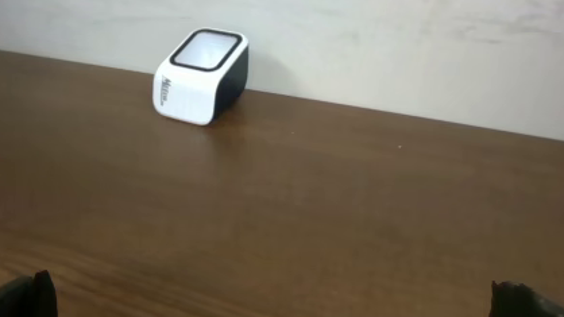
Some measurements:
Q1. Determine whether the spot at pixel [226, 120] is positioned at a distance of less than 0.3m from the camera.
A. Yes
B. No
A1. B. No

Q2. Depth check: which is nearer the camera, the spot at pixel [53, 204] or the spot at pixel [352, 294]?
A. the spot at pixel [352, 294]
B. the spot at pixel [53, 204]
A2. A. the spot at pixel [352, 294]

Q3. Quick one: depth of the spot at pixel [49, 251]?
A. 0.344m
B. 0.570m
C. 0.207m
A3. A. 0.344m

